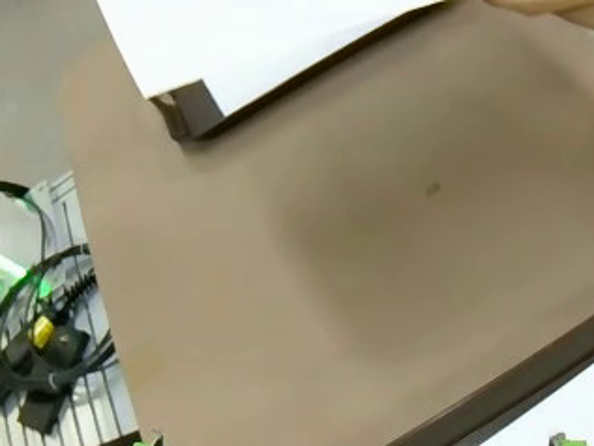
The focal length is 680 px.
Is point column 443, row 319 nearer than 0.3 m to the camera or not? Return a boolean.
False

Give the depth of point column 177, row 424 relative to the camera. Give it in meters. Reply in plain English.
Point column 177, row 424 is at a depth of 0.605 m.

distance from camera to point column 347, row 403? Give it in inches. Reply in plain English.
Relative to the camera, point column 347, row 403 sits at a depth of 21.7 in.

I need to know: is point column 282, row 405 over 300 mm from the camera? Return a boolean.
True

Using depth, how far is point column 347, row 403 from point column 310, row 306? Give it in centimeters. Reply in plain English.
The distance separating point column 347, row 403 and point column 310, row 306 is roughly 10.3 cm.

